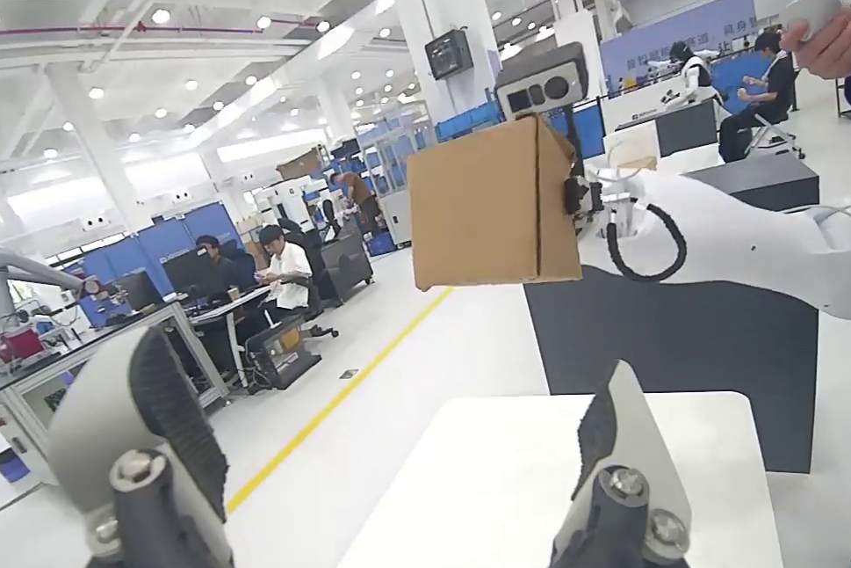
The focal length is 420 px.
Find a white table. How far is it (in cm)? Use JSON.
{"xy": [546, 486], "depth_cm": 68.8}
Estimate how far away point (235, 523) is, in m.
1.957
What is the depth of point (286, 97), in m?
6.633
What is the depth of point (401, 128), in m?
5.395
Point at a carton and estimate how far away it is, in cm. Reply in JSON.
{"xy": [489, 210], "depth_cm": 21.8}
